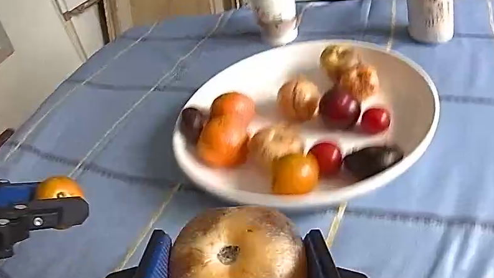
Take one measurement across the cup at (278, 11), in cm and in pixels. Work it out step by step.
Actual span ≈ 6.3 cm
Edges: (254, 14), (297, 10)
Span in pixels = sqrt((297 - 254)^2 + (14 - 10)^2) = 43 px
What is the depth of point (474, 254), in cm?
22.9
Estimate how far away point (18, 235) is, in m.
0.18
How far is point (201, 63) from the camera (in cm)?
56.9
